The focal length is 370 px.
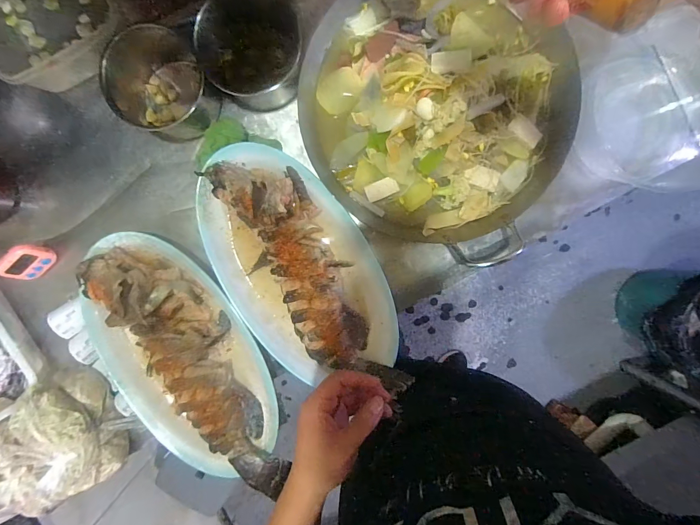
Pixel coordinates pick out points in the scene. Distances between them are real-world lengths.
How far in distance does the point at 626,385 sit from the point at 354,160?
1.424 meters

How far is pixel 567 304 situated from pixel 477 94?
1180 millimetres

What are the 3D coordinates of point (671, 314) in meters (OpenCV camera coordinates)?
(1.033, 0.166, 1.182)

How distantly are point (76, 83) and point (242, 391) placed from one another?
53.0 centimetres

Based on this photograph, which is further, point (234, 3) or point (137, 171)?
point (137, 171)

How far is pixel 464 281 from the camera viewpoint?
53.39 inches

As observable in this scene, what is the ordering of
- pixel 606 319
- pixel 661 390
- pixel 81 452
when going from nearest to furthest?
1. pixel 81 452
2. pixel 661 390
3. pixel 606 319

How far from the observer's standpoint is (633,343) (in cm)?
137.0

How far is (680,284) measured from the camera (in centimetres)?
120.4

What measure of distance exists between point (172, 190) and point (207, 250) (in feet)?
0.384

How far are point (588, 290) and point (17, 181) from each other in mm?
1678

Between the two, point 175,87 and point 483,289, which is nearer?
point 175,87

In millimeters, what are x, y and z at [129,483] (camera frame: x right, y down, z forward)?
(-666, 666, 1102)

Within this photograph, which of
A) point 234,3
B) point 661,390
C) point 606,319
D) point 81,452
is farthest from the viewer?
point 606,319

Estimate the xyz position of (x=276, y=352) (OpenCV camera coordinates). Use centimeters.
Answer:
(-11.5, 14.2, 57.4)

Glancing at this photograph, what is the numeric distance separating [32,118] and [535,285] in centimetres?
149.4

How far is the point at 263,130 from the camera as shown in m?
0.567

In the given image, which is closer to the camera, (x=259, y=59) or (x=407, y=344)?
(x=259, y=59)

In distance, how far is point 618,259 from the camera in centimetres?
135.9

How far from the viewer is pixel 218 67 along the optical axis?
51.1cm

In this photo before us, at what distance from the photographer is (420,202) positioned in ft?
1.846

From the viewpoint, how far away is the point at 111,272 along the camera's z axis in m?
0.532

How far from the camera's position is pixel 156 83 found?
553mm
